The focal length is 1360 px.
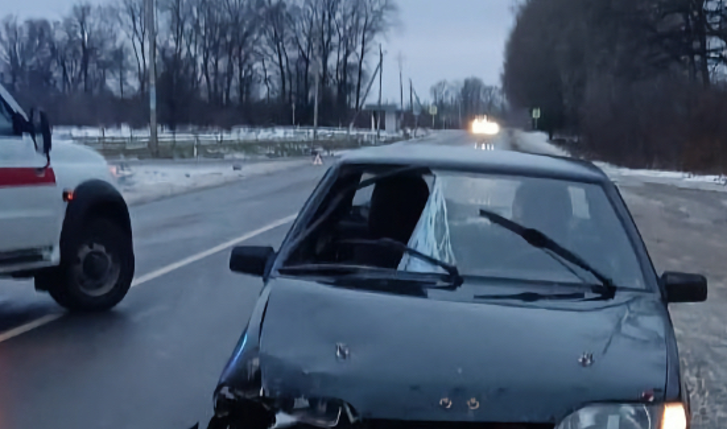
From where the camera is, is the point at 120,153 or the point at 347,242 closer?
the point at 347,242

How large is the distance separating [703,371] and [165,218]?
592 inches

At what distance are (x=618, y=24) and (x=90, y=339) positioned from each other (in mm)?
46579

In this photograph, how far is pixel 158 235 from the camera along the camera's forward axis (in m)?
19.4

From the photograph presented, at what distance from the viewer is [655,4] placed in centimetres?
5162

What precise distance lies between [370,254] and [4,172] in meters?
5.62

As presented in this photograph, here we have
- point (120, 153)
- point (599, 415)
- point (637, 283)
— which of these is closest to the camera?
point (599, 415)

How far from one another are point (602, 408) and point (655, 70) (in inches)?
2281

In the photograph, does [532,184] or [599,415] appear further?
[532,184]

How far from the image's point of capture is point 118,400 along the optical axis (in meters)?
8.06

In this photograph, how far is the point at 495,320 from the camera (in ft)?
16.6

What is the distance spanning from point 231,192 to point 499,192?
25541 mm

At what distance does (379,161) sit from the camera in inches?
255

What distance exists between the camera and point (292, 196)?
2962cm

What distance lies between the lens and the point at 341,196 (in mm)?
6396

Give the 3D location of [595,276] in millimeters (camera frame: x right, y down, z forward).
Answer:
(996, 265, 5766)

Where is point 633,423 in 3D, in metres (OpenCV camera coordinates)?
(0.92, 0.71, 4.55)

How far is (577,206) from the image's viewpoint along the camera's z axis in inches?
245

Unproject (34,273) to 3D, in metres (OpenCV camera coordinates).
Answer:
(-2.74, 0.50, 11.68)

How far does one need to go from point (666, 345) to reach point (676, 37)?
50.3 meters

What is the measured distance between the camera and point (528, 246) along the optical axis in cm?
594

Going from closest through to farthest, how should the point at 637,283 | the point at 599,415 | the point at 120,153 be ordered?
1. the point at 599,415
2. the point at 637,283
3. the point at 120,153

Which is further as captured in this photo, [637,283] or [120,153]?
[120,153]
